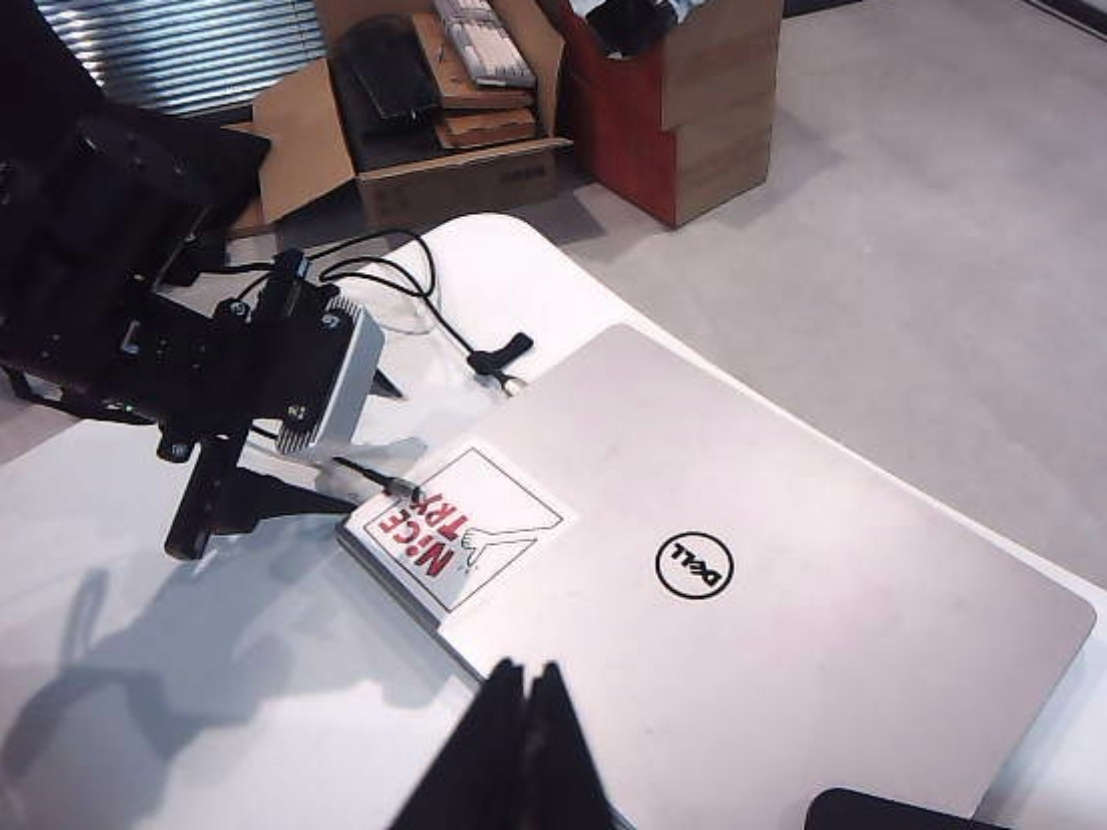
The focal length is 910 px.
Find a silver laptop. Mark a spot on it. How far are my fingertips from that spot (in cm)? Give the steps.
Where the fingertips would meet: pixel (532, 700), depth: about 9.6 cm
Silver laptop: pixel (773, 628), depth: about 44.0 cm
Forward = object depth - fingertip depth = 44.0 - 9.6 = 34.4 cm
Right of the fingertips: about 8.4 cm
Down from the fingertips: about 9.9 cm
Total distance = sqrt(forward^2 + right^2 + down^2) = sqrt(34.4^2 + 8.4^2 + 9.9^2) = 36.8 cm
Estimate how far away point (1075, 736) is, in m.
0.417
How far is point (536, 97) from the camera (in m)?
1.916
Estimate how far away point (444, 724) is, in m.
0.429
